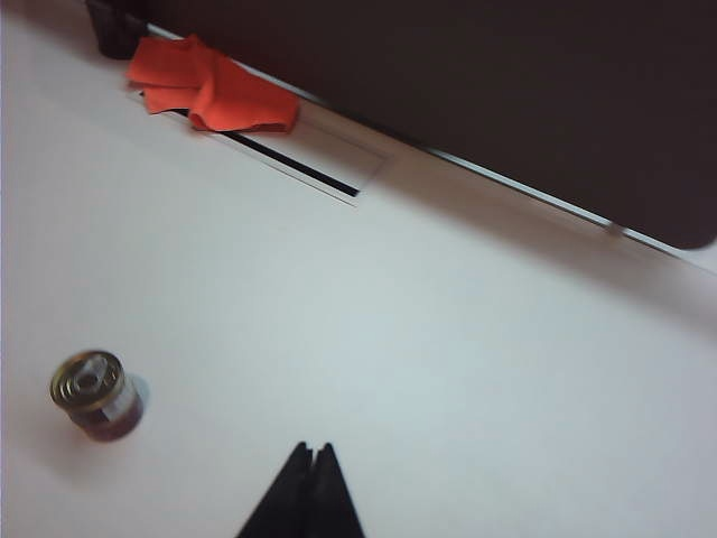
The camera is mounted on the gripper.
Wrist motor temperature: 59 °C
Which is nearest the camera out of the surface at [518, 71] and the surface at [213, 18]?
The surface at [518, 71]
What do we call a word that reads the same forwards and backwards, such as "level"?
It is called a palindrome.
Depth-wise, the surface at [463, 94] or the surface at [131, 42]: which comes first?
The surface at [463, 94]
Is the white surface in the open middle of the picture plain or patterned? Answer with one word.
Plain
What distance separates the surface at [475, 18] from the camera? A rough figure will do.
550mm
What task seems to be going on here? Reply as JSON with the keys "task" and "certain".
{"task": "tabletop manipulation, perhaps picking up an object", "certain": false}
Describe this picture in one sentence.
A dark gripper tip points over a white surface holding a small can and a crumpled orange-red cloth, with a large dark panel along the top.
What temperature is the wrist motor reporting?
The wrist motor is reporting 59 °C.
the depth at the spot near [96, 395]? A rough figure will do.
407mm
